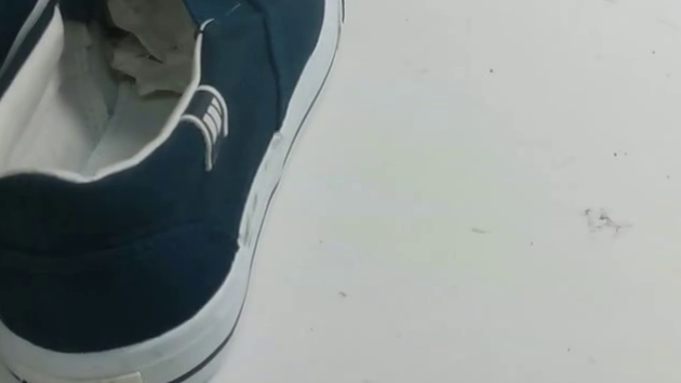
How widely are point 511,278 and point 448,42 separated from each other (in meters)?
0.13

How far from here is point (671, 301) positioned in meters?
0.30

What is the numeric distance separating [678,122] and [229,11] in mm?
175

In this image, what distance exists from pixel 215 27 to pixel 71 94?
0.07 m

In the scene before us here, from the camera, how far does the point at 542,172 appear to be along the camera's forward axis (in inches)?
13.80

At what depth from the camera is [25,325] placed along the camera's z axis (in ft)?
0.86

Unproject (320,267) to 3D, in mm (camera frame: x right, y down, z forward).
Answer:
(-7, 25, 322)

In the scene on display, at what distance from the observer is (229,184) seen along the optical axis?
276mm

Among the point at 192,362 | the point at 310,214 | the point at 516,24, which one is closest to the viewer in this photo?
the point at 192,362

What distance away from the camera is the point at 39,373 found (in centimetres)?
26.9

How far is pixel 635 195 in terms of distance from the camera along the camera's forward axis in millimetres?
340

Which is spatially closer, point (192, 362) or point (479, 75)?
point (192, 362)

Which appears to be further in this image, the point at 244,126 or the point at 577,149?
the point at 577,149

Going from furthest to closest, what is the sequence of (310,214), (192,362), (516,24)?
(516,24) > (310,214) > (192,362)

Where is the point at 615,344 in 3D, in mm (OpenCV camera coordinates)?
(82, 46, 294)

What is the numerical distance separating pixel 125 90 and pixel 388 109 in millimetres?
100

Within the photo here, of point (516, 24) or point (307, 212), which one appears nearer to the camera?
point (307, 212)

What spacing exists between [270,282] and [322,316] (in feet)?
0.07

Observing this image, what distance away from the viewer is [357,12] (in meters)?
0.43

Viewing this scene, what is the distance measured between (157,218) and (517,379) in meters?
0.12

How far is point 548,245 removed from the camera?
325 mm

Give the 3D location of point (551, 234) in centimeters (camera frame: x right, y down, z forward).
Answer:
(7.0, 1.4, 32.8)

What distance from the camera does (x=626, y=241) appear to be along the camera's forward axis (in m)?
0.32
